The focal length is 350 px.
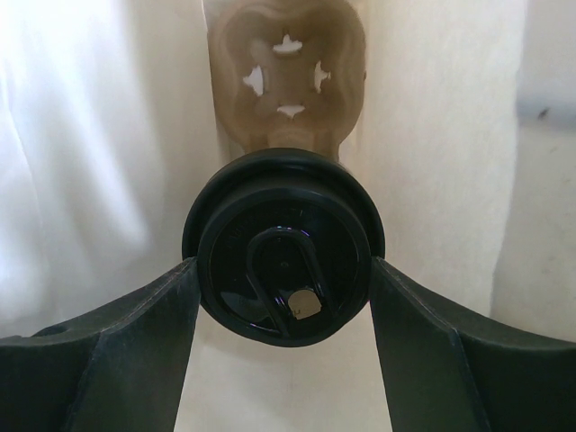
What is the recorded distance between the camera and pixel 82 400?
6.3 centimetres

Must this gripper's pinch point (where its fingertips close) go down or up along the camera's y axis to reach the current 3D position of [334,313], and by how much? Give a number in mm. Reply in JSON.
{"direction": "down", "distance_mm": 20}

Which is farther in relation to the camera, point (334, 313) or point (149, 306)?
point (334, 313)

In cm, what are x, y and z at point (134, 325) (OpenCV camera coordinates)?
(-3.6, 2.5, 8.2)

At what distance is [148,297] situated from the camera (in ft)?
0.319

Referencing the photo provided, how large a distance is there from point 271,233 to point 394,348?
5.8 centimetres

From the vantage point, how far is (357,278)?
144 millimetres

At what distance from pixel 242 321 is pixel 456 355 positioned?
0.096 meters

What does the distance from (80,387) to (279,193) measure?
0.279ft

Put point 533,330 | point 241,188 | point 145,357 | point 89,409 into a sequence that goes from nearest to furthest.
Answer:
point 89,409 < point 145,357 < point 241,188 < point 533,330

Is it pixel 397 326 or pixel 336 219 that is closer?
pixel 397 326

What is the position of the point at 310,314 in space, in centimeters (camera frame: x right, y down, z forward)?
(0.9, 3.9, 14.7)

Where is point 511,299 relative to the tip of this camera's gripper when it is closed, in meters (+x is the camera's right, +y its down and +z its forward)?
(0.121, 0.023, 0.038)

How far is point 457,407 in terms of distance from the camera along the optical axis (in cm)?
7.0

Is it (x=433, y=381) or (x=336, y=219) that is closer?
(x=433, y=381)

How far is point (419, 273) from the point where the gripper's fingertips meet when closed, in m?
0.117

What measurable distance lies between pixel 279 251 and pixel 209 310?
41 millimetres

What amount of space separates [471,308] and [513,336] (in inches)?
5.59

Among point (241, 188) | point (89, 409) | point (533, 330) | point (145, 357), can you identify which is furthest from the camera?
point (533, 330)

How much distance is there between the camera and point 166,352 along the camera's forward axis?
0.103m

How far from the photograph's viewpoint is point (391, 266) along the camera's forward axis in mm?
129

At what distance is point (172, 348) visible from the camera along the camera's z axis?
10.8 centimetres

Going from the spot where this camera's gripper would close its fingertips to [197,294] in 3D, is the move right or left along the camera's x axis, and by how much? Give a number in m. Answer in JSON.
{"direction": "left", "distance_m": 0.034}

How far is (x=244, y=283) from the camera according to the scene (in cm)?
14.4

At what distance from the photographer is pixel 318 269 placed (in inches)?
5.53

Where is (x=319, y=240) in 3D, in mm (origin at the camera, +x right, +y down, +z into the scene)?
(12, 8, 139)
